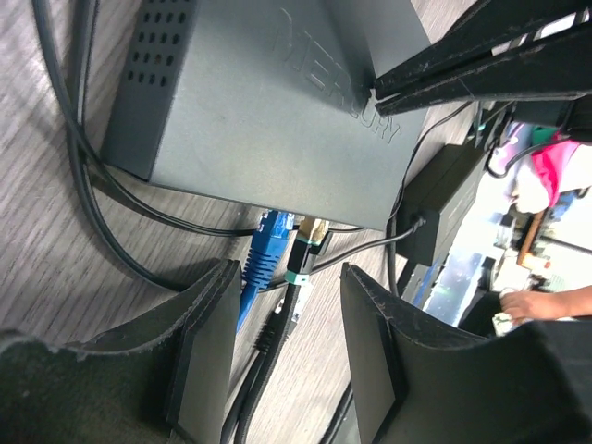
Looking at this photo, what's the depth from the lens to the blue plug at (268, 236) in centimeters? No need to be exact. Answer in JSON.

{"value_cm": 14}

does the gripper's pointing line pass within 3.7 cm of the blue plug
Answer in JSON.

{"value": true}

